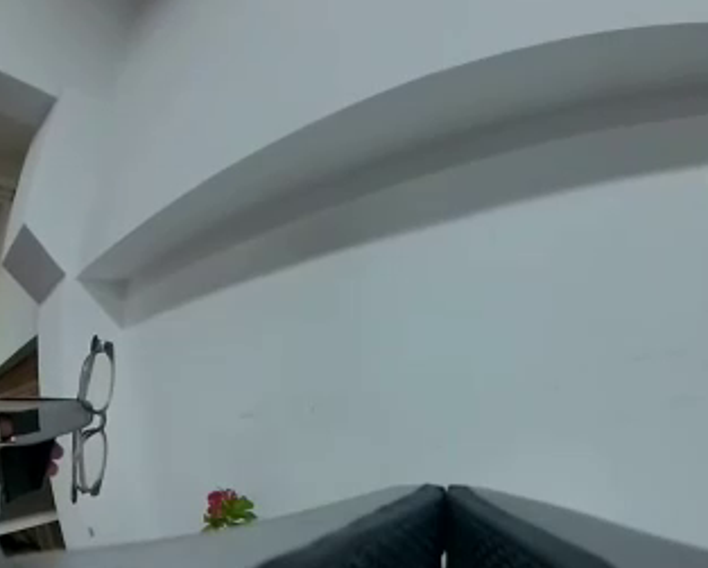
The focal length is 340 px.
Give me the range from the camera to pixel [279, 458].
Approx. 66.6cm.
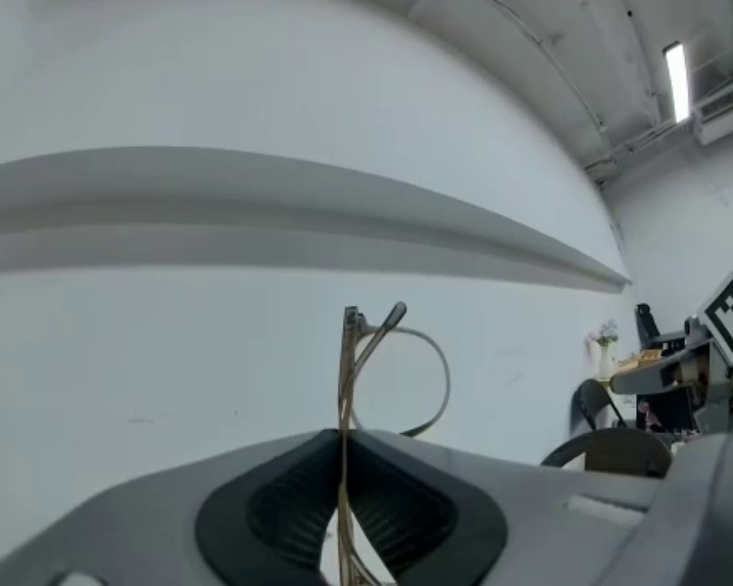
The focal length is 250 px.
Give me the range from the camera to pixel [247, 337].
Approx. 45.2cm.
